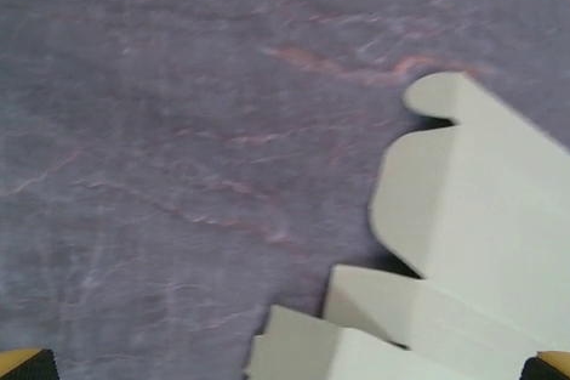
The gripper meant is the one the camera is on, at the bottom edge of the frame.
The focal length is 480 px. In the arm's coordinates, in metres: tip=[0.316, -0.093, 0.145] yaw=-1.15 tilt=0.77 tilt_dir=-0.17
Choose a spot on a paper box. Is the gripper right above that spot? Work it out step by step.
Paper box: at (472, 220)
Going straight down, the gripper lands at: (147, 320)
Gap right in the picture: about 0.185 m
Gap up in the picture: about 0.050 m
Picture right, in the arm's axes = (cos(yaw), sin(yaw)) = (cos(-1.15), sin(-1.15)) = (0.408, -0.913)
Picture up, in the arm's axes = (-sin(yaw), cos(yaw)) = (0.913, 0.408)
Move = gap right * picture right + gap up * picture up = 0.185 * (0.408, -0.913) + 0.050 * (0.913, 0.408) = (0.121, -0.149) m
New position = tip + move = (0.316, -0.093) + (0.121, -0.149) = (0.437, -0.242) m
Distance to move = sqrt(0.121^2 + (-0.149)^2) = 0.192 m
Lined up (within 0.02 m)? 0.192 >= 0.02, so no
